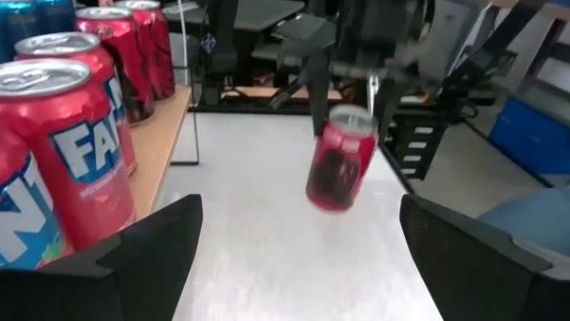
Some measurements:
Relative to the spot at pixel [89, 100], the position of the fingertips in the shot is lower.
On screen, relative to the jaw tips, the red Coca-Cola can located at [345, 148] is higher.
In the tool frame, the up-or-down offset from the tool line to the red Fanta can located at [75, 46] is 2.1 inches up.
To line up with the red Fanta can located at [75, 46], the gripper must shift left.
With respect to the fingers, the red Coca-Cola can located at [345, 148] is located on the right.
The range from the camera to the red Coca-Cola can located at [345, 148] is 12.4 inches.
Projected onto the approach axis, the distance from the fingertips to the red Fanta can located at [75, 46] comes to 4.9 inches.
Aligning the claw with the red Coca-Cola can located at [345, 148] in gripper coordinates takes 2.6 inches right and 1.9 inches down.
